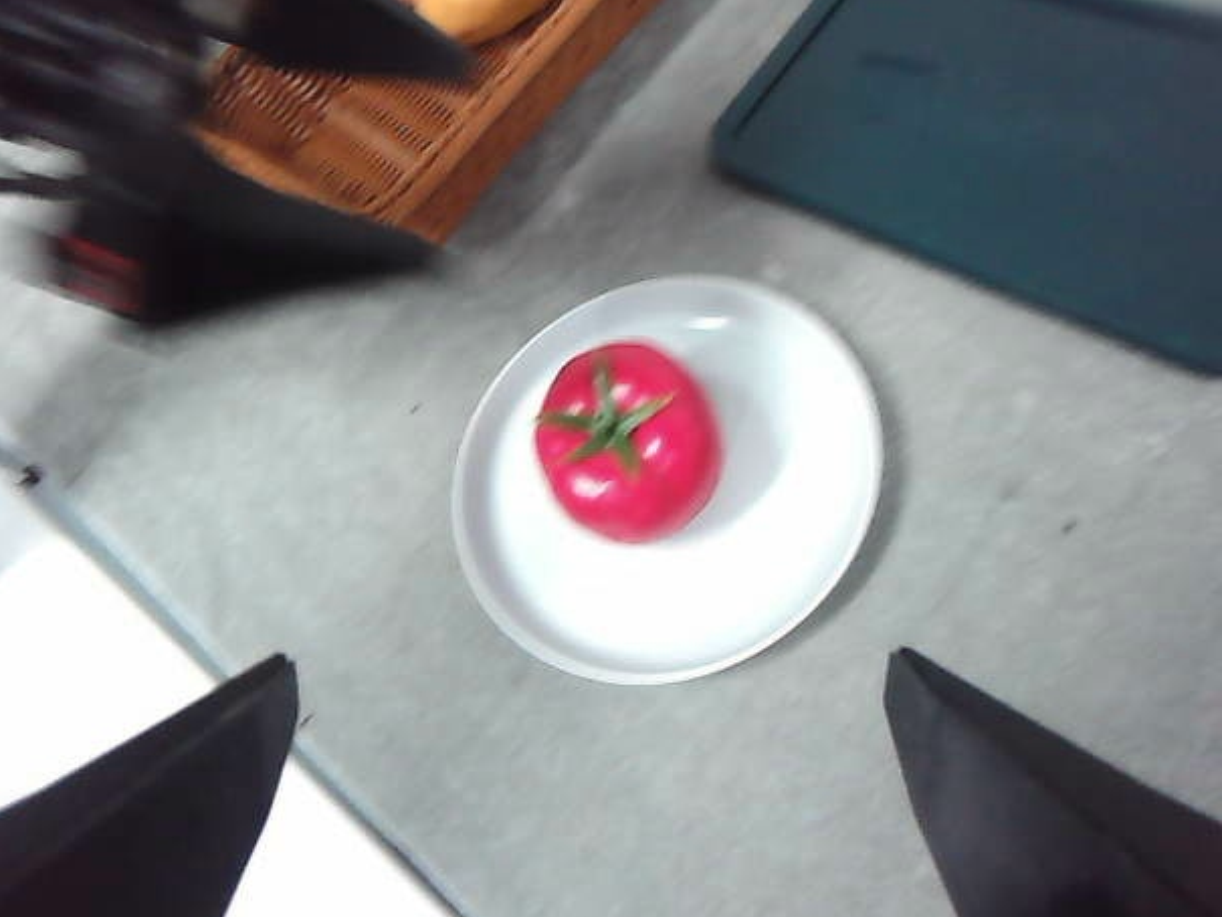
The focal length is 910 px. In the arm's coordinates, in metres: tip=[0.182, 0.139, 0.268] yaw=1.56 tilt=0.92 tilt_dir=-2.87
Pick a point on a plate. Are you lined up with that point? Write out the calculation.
Plate: pixel (778, 528)
Where the gripper would land if lowered vertically: (822, 857)
Error right in the image ≈ -0.002 m
Error up in the image ≈ 0.123 m
Image right, in the arm's axes = (cos(yaw), sin(yaw)) = (cos(1.56), sin(1.56)) = (0.011, 1.000)
Image up, in the arm's axes = (-sin(yaw), cos(yaw)) = (-1.000, 0.011)
Move = error right * image right + error up * image up = -0.002 * (0.011, 1.000) + 0.123 * (-1.000, 0.011) = (-0.123, -0.001) m
Goal = tip + move = (0.182, 0.139) + (-0.123, -0.001) = (0.059, 0.138) m
Distance to move = sqrt((-0.123)^2 + (-0.001)^2) = 0.123 m
Lined up (within 0.02 m)? 0.123 >= 0.02, so no
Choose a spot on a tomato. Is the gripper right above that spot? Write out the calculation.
Tomato: pixel (627, 441)
Where the gripper would land if lowered vertically: (822, 857)
Error right in the image ≈ -0.047 m
Error up in the image ≈ 0.138 m
Image right, in the arm's axes = (cos(yaw), sin(yaw)) = (cos(1.56), sin(1.56)) = (0.011, 1.000)
Image up, in the arm's axes = (-sin(yaw), cos(yaw)) = (-1.000, 0.011)
Move = error right * image right + error up * image up = -0.047 * (0.011, 1.000) + 0.138 * (-1.000, 0.011) = (-0.139, -0.045) m
Goal = tip + move = (0.182, 0.139) + (-0.139, -0.045) = (0.043, 0.094) m
Distance to move = sqrt((-0.139)^2 + (-0.045)^2) = 0.146 m
Lined up (within 0.02 m)? 0.146 >= 0.02, so no
